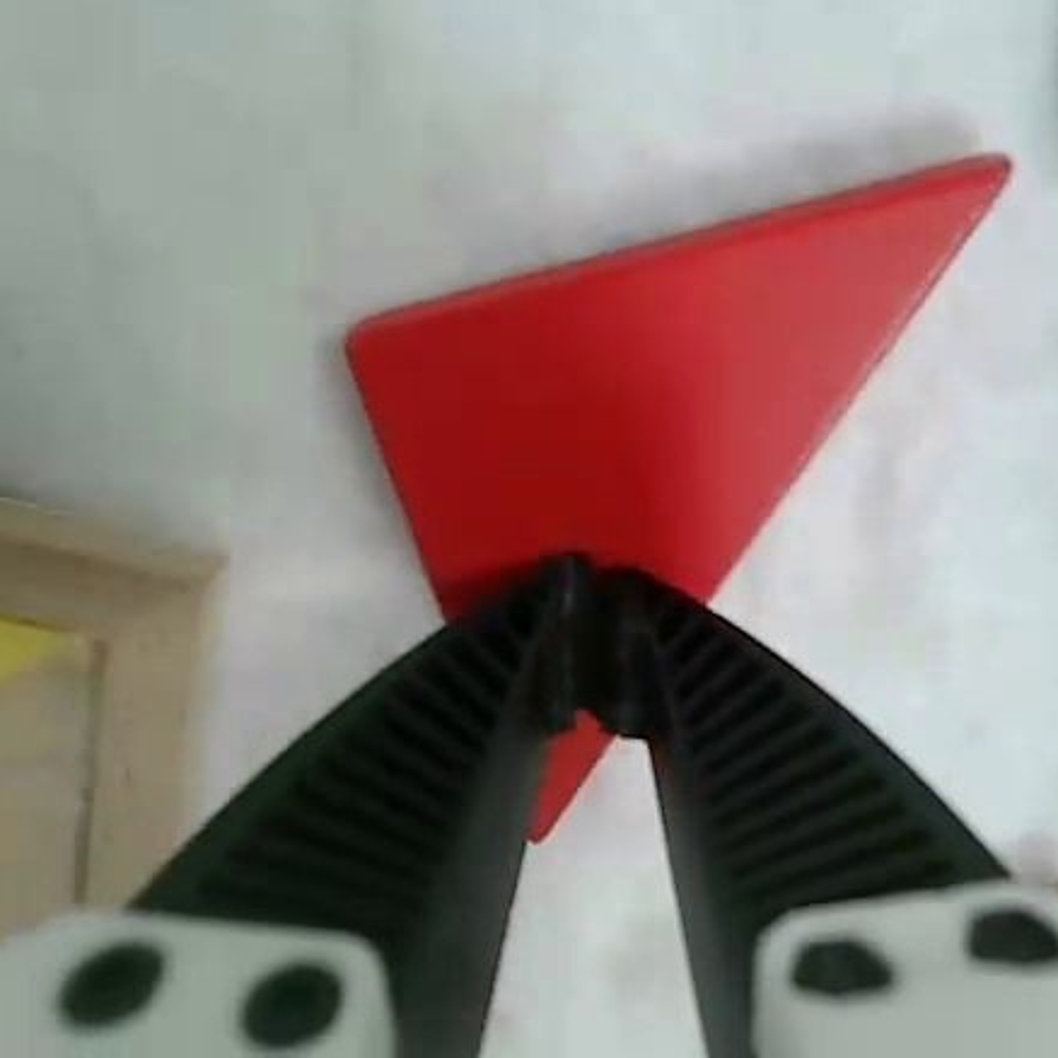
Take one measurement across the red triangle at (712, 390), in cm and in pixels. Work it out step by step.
Real size ≈ 3.9 cm
Edge pixels: (674, 241), (751, 537)
Size in the image = √((751 − 674)² + (537 − 241)²) = 306 px
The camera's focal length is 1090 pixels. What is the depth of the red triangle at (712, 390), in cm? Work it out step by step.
Depth = focal length × real size ÷ size in the image = 1090 × 3.9 ÷ 306 = 13.9 cm
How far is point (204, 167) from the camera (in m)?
0.130
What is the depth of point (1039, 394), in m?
0.135
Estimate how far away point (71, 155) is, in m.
0.130
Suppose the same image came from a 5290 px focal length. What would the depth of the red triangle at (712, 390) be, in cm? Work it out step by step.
Depth = focal length × real size ÷ size in the image = 5290 × 3.9 ÷ 306 = 67.4 cm
